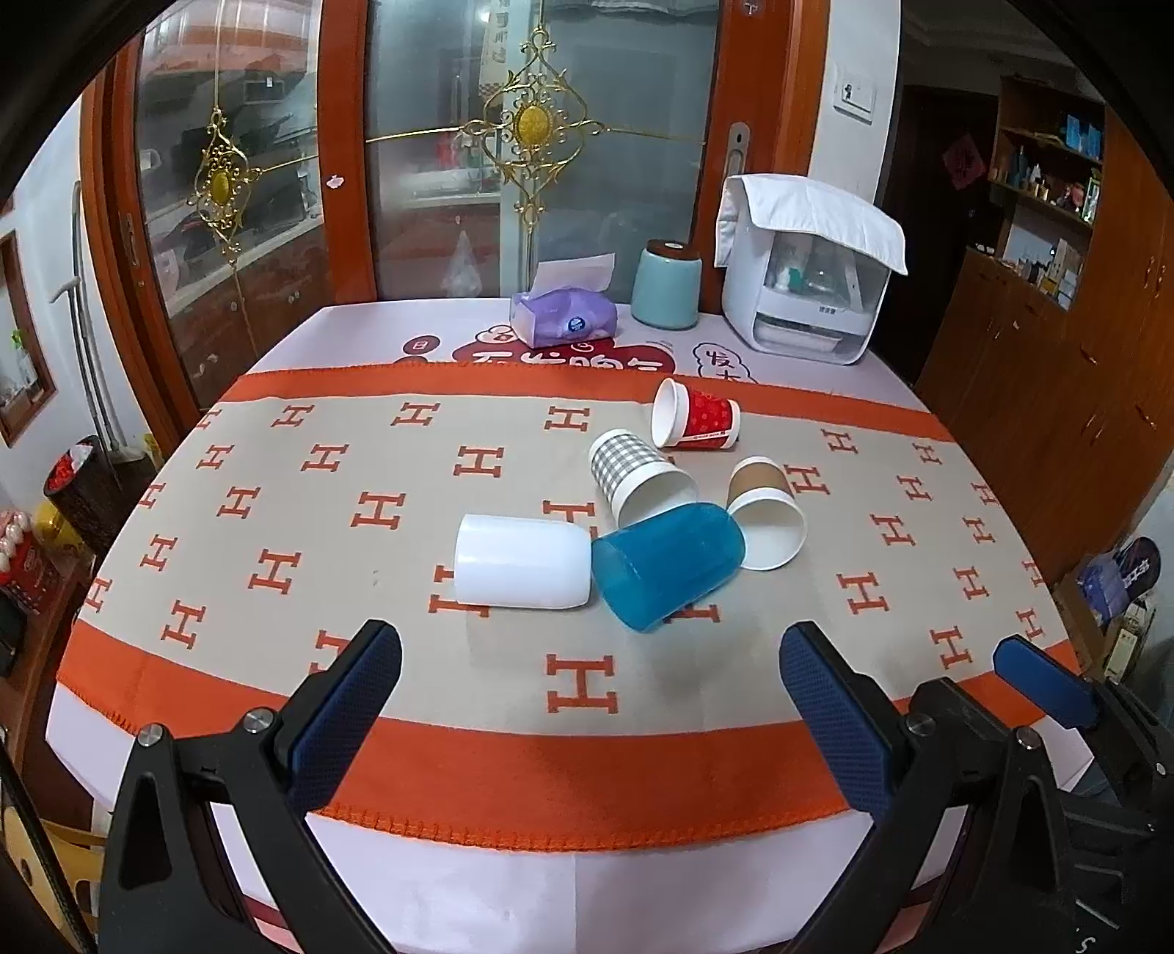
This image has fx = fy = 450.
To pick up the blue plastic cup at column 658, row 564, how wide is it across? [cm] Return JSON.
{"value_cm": 6.8}

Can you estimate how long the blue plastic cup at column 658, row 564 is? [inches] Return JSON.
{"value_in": 4.4}

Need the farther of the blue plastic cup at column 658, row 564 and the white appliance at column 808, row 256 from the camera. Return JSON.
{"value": "white appliance"}

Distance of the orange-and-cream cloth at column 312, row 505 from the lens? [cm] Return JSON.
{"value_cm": 37.6}

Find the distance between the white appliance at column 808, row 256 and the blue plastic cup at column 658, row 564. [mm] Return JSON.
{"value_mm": 590}

